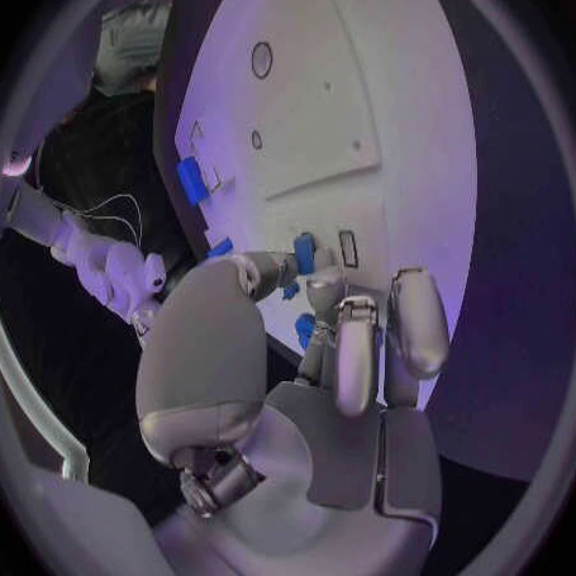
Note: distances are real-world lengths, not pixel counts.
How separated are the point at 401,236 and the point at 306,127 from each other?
0.079 m

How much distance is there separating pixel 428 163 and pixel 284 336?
29.5 cm

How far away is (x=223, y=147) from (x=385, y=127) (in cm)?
15.6

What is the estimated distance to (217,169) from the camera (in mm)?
165

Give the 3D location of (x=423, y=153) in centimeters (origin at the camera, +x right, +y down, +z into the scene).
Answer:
(6.8, -5.4, 6.0)

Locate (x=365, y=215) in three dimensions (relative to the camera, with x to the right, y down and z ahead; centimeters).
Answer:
(4.7, -3.5, 9.5)

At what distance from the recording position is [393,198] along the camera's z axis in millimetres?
83

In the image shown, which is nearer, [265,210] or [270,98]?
[270,98]

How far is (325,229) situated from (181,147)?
1.010ft

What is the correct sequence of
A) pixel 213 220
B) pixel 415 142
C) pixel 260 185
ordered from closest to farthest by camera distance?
pixel 415 142 < pixel 260 185 < pixel 213 220

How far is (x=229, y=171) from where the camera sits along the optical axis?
0.171 meters

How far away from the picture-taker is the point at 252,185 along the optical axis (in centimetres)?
16.3

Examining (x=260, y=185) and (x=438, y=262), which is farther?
(x=260, y=185)

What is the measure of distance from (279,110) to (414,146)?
0.286ft

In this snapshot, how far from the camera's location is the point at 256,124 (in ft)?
0.369

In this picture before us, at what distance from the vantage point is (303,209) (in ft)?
0.423

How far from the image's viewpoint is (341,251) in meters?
0.121

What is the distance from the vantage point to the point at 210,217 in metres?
0.283

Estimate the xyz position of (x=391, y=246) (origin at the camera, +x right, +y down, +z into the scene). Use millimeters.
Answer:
(67, -21, 98)

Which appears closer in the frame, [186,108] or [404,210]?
[404,210]

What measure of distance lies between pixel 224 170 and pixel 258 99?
85 millimetres

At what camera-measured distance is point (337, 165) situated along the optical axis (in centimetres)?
8.9

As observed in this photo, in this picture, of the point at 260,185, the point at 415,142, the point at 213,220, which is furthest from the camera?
the point at 213,220
